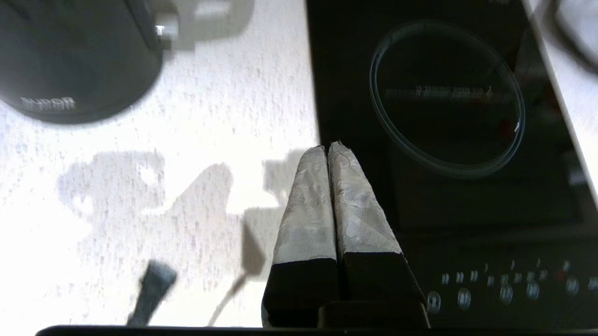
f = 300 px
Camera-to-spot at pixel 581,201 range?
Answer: 345 millimetres
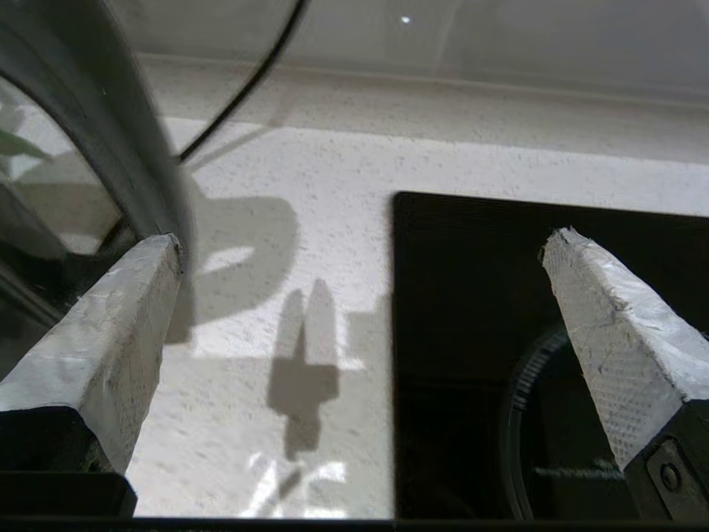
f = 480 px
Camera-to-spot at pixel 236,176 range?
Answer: 354 millimetres
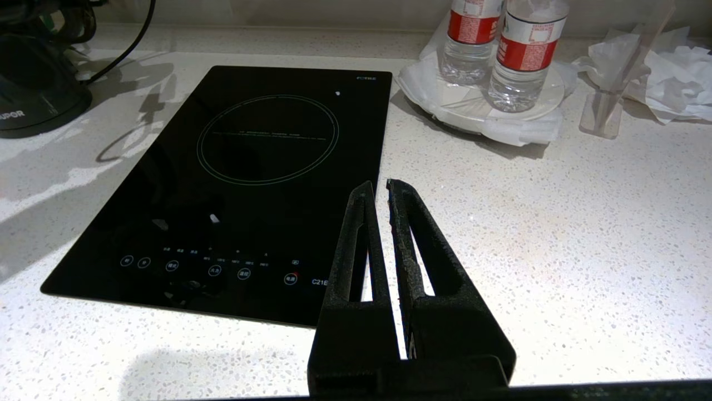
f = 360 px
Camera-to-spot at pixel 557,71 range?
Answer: 483 millimetres
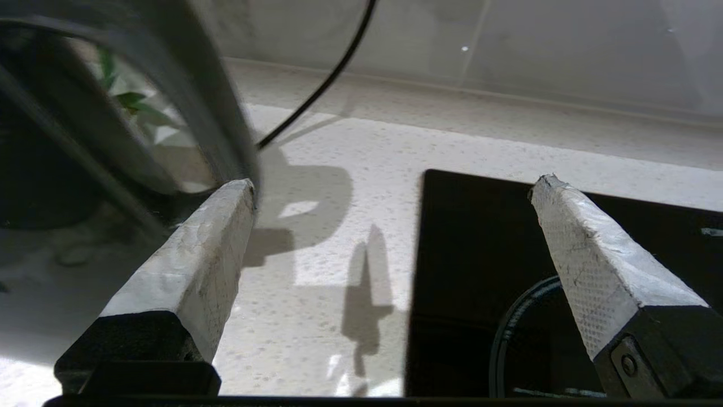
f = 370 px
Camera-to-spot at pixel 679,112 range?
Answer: 341 millimetres
